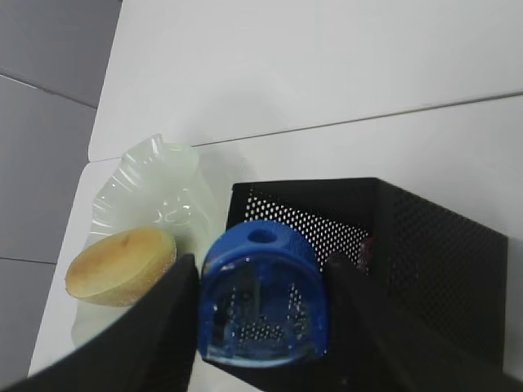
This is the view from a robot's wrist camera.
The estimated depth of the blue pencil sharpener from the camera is 101mm.
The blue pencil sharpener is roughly 32mm across.
